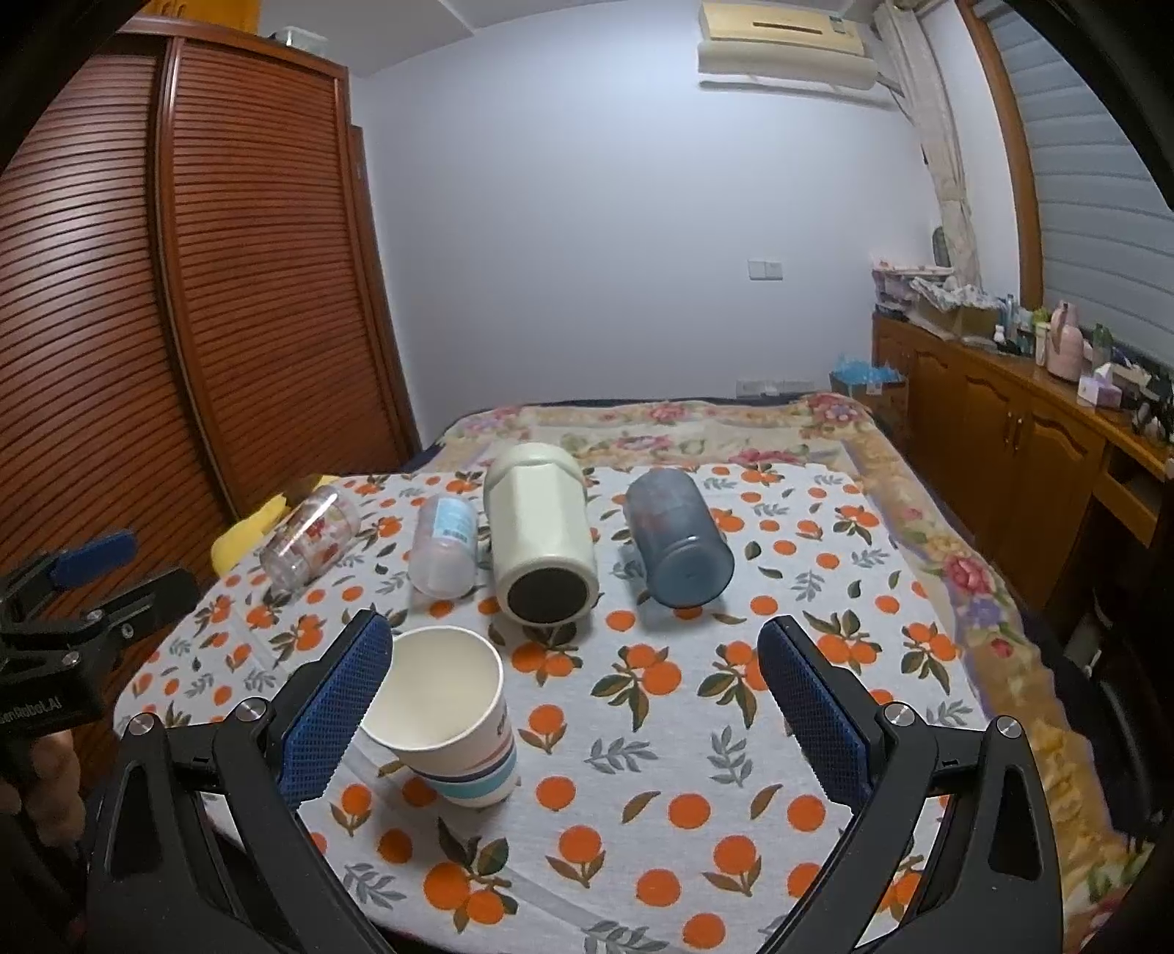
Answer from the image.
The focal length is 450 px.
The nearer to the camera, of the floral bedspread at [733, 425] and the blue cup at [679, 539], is the blue cup.
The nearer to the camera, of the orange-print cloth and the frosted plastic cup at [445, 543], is the orange-print cloth.
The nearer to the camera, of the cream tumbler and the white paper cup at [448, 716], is the white paper cup.
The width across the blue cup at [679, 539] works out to 0.059 metres.
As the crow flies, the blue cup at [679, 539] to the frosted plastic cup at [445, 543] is 0.171 metres.
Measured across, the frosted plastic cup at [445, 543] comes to 0.053 metres.
